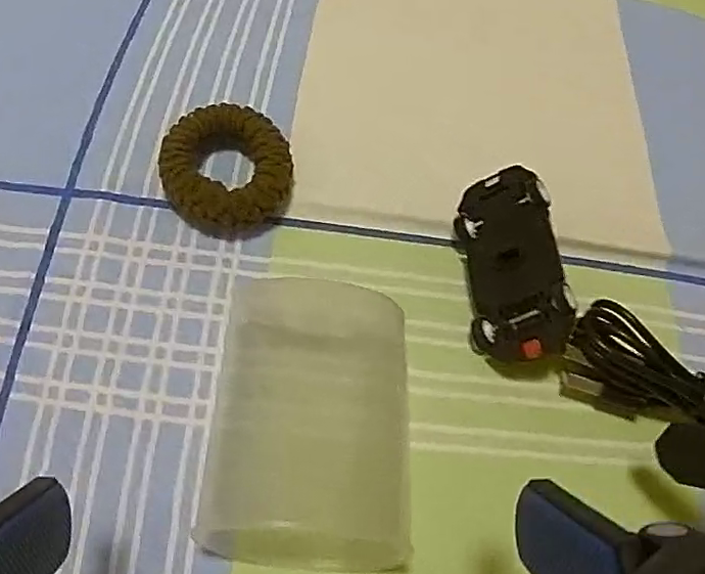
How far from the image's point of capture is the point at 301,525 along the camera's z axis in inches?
7.97

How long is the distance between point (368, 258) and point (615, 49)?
180 mm

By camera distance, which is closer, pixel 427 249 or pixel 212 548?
pixel 212 548

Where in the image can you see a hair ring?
(228,172)

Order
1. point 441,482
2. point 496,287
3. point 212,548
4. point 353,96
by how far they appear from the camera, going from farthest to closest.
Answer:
1. point 353,96
2. point 496,287
3. point 441,482
4. point 212,548

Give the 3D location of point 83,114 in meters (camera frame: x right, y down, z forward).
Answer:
(-0.100, -0.065, 0.269)

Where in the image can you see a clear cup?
(313, 430)

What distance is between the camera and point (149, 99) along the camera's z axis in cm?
27.7

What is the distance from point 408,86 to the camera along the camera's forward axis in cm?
30.0

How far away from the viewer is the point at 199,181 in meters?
0.245

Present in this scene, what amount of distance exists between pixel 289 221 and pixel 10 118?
0.377ft

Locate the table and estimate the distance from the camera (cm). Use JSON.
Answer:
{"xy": [502, 42], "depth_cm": 32.5}

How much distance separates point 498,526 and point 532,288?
7.3cm

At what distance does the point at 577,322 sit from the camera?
23.2 cm

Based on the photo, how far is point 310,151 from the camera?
0.275 metres

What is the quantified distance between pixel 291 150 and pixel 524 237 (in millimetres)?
90

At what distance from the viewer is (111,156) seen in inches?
10.27

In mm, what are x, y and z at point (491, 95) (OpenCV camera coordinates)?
(58, -79, 305)

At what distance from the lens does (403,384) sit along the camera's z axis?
23.2 cm

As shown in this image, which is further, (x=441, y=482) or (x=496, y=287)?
(x=496, y=287)
